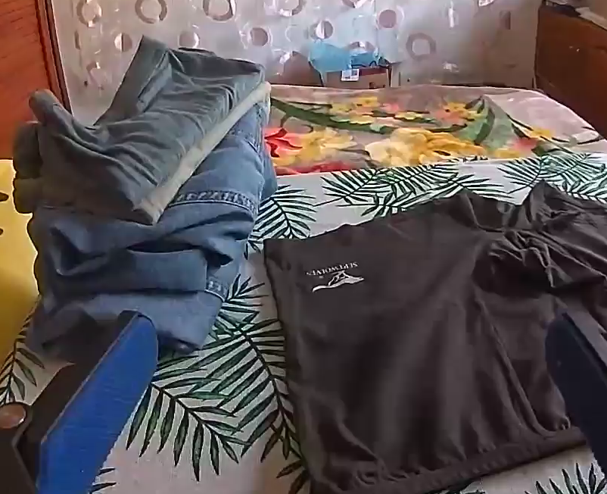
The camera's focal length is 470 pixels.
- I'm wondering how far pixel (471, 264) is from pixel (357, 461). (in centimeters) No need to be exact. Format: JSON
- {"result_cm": 20}
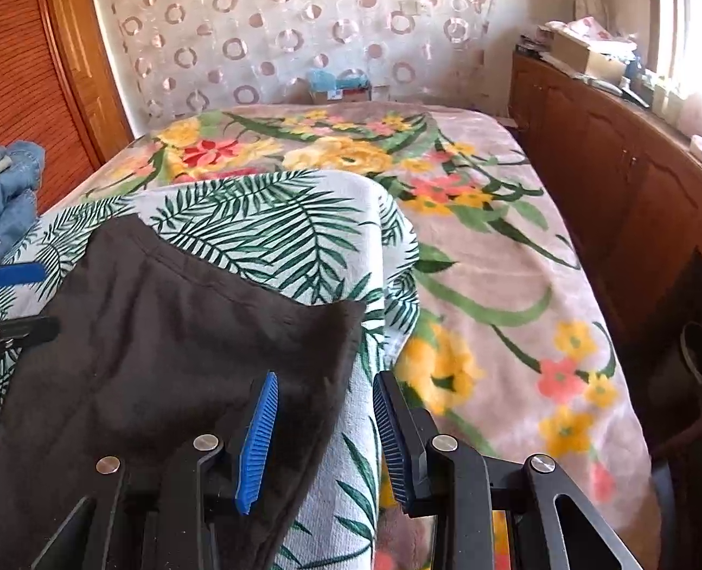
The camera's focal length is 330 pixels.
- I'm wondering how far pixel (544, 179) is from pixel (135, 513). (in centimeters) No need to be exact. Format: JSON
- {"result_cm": 177}
